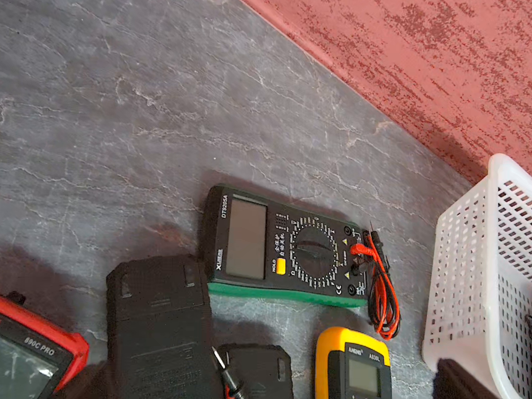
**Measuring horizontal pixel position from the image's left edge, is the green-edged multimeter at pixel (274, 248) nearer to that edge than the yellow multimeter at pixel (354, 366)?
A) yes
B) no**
A) yes

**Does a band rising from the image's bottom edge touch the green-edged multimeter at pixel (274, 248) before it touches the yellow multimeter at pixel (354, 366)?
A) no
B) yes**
A) no

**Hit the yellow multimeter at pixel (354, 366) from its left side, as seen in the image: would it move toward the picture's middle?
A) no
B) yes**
A) no

